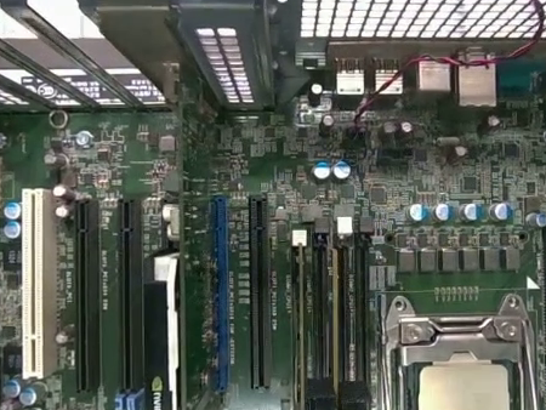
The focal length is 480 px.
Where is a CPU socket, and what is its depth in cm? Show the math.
Location: (464, 385)
Opposite edges: (380, 379), (536, 376)
Size in pixels = √((536 - 380)² + (379 - 376)²) = 156 px
Actual size ≈ 7.5 cm
Distance = focal length · actual size / size in pixels = 480 · 7.5 / 156 = 23.1 cm
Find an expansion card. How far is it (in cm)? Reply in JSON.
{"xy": [163, 343], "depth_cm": 16.2}
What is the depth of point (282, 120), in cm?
23.5
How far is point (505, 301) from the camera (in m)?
0.234
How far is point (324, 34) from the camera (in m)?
0.196
